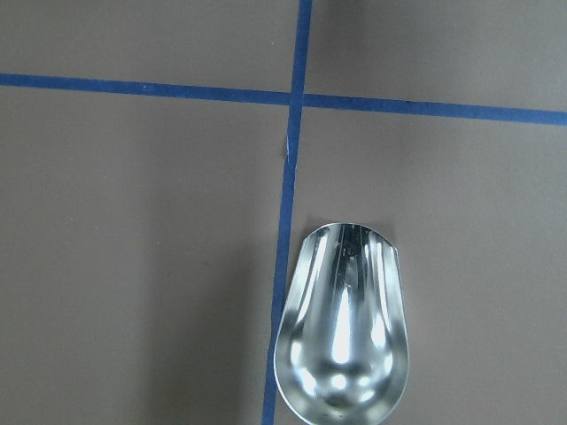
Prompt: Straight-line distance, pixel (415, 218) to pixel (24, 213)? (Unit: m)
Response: 0.32 meters

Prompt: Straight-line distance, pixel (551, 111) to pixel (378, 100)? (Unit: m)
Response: 0.13 meters

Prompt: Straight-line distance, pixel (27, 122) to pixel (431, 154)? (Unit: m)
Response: 0.33 meters

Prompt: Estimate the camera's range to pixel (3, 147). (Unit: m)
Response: 0.34 meters

